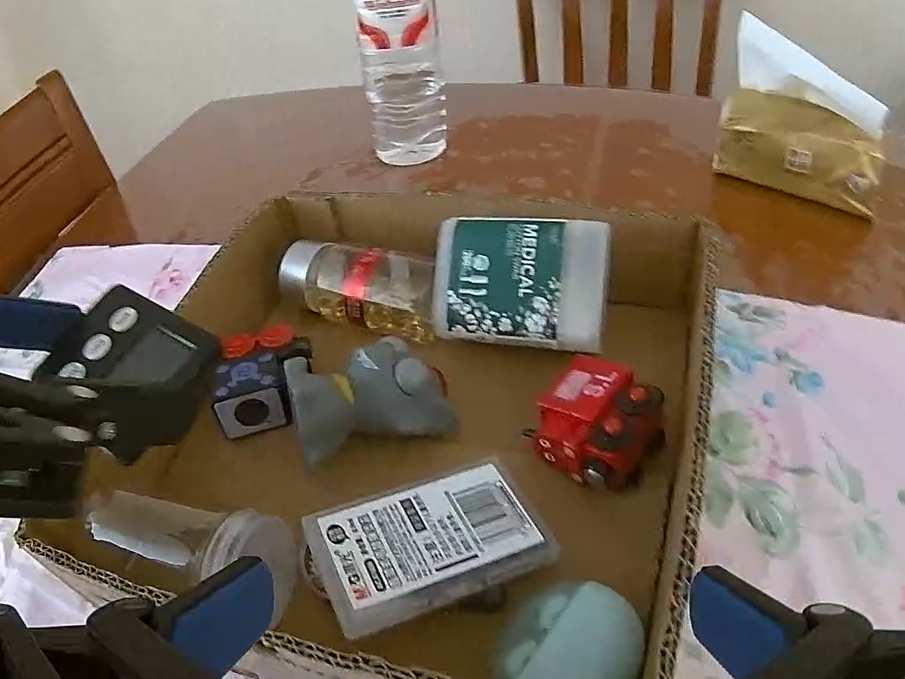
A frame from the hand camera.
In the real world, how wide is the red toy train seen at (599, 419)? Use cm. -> It's about 5.0cm across.
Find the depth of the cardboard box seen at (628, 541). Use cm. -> Close to 25.5cm.
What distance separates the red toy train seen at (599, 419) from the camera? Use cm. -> 26.2cm or so.
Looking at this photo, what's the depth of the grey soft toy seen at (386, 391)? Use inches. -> The camera is 10.8in from the grey soft toy seen at (386, 391).
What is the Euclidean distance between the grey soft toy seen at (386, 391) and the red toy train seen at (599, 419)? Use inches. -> Around 3.6in, point to point.
